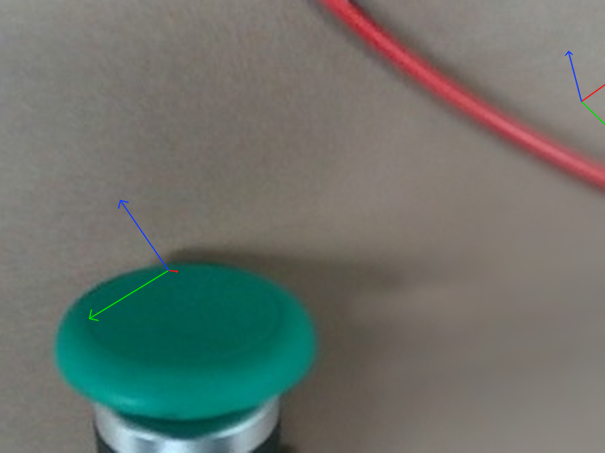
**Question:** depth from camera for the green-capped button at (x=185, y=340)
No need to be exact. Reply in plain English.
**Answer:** The depth is 123mm.

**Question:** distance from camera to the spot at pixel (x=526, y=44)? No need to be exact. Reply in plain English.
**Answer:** The camera is 126mm from the spot at pixel (x=526, y=44).

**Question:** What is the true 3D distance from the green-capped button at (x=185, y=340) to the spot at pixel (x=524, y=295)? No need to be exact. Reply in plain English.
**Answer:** Approximately 58mm.

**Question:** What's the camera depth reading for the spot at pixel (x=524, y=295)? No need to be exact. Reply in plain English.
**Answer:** Roughly 141mm from the viewpoint.

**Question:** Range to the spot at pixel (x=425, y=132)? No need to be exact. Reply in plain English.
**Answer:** Roughly 132mm from the viewpoint.

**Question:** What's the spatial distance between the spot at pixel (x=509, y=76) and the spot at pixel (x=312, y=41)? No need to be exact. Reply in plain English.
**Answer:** It comes to 30mm.

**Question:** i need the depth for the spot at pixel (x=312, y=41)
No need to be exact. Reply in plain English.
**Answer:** The spot at pixel (x=312, y=41) sits about 128mm away.

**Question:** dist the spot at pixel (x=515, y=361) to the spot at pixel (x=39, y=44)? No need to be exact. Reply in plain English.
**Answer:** Somewhere around 95mm.

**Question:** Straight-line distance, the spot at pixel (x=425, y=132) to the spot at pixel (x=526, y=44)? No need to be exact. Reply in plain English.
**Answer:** Approximately 19mm.

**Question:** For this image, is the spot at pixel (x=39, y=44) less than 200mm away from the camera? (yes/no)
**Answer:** yes

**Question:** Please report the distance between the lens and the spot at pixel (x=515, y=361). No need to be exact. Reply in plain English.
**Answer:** About 146mm from the camera.

